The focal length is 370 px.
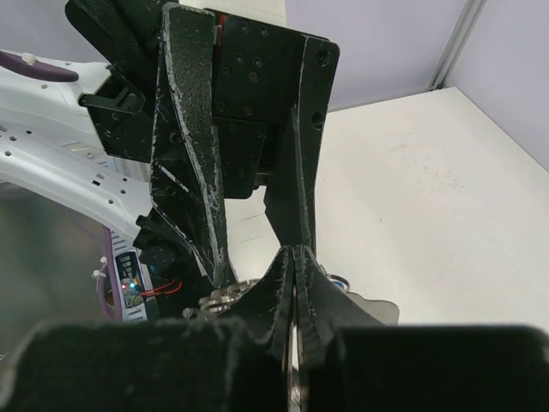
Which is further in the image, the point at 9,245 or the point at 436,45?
the point at 436,45

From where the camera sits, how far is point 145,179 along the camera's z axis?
0.477m

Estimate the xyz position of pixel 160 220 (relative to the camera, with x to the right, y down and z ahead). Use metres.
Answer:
(-0.137, 0.017, 0.458)

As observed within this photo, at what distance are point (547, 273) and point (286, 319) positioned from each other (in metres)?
0.708

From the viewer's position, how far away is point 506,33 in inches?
29.95

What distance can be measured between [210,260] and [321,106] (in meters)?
0.099

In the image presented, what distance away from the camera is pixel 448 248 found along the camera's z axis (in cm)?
62.0

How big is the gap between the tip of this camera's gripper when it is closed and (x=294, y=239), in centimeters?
3.0

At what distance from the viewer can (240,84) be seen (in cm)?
19.3

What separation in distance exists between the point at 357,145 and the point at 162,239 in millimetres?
463

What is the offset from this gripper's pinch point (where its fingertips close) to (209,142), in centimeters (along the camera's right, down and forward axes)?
(-3.8, -4.8, 2.3)

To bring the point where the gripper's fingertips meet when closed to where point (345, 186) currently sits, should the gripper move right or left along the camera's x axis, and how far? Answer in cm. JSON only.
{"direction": "right", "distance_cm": 12.6}

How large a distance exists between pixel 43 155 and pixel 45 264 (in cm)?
22.3

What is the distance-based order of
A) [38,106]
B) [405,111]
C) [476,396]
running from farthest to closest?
[405,111]
[38,106]
[476,396]

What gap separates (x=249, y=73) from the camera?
0.192 m

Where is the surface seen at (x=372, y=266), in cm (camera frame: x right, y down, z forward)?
(16.0, 9.8, 59.1)

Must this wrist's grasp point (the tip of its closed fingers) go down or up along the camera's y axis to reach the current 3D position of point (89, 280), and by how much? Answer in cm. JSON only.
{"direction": "down", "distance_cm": 8.9}

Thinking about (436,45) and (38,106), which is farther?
(436,45)

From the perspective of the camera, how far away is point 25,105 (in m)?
0.328

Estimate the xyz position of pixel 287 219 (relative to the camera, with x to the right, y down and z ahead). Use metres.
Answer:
(0.007, 0.007, 0.187)

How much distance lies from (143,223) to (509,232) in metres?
0.624

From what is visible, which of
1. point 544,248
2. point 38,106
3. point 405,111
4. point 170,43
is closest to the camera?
point 170,43

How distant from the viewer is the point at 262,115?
0.664ft

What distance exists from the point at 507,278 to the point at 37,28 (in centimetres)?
83.5

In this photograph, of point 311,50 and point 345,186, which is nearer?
point 311,50

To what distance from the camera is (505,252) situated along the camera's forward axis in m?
0.623

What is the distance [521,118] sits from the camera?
783 millimetres
